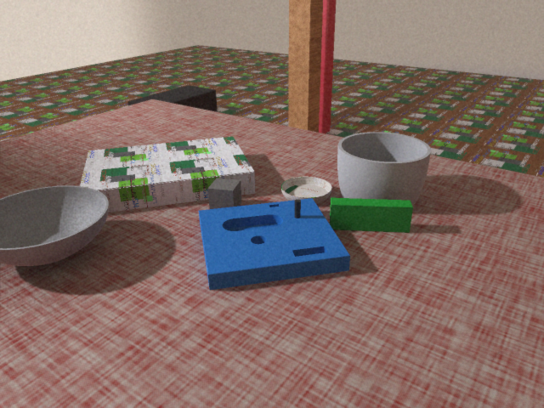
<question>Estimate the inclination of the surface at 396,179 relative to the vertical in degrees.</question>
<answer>2 degrees</answer>
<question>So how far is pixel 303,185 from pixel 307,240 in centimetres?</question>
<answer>18 centimeters</answer>
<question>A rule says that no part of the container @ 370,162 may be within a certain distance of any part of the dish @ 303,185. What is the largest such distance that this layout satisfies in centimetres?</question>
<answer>1 centimeter</answer>
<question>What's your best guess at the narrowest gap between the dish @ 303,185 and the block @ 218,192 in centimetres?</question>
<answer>6 centimeters</answer>
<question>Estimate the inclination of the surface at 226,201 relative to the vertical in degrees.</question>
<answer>0 degrees</answer>
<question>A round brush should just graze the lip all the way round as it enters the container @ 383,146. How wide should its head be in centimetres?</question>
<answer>11 centimeters</answer>
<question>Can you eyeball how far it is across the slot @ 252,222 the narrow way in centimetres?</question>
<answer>3 centimeters</answer>
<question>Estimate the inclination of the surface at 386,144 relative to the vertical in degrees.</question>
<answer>1 degree</answer>
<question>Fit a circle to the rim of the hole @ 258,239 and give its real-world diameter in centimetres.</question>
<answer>2 centimeters</answer>
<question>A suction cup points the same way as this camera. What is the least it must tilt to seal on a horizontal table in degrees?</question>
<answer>63 degrees</answer>
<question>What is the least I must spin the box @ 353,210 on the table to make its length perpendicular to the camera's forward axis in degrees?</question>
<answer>6 degrees</answer>
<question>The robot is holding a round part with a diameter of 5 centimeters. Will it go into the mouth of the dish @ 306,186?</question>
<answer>yes</answer>
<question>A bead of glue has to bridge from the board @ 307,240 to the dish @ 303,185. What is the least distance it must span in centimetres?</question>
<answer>1 centimeter</answer>
